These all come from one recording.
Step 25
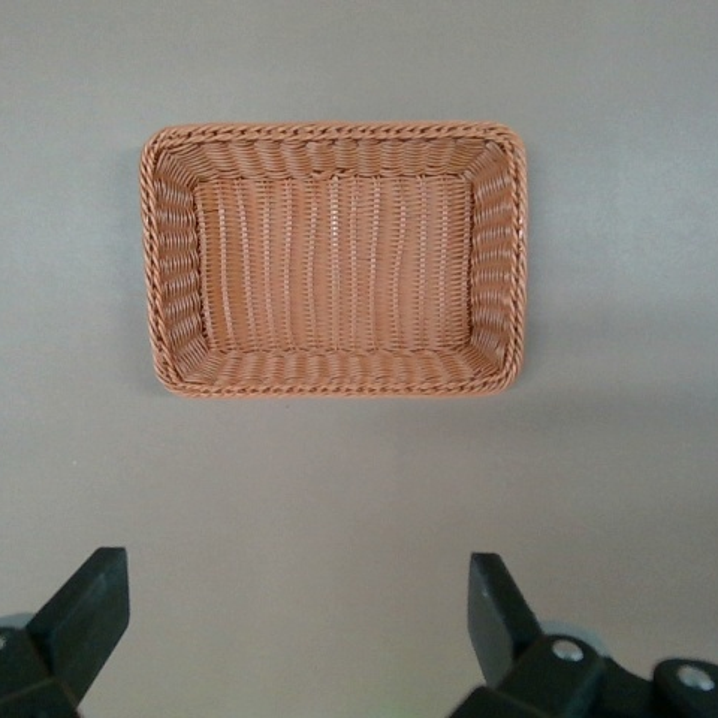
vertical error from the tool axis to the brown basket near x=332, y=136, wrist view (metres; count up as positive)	+0.233
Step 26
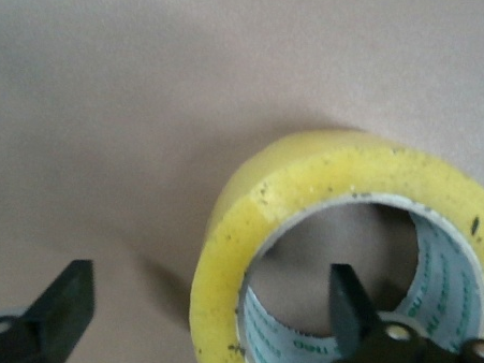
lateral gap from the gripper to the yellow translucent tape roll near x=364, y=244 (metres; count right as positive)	+0.063
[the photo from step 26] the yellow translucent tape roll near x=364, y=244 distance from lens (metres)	0.172
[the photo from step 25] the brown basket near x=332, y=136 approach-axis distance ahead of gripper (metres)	0.371
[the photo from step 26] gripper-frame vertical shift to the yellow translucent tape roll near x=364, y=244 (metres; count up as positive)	+0.014
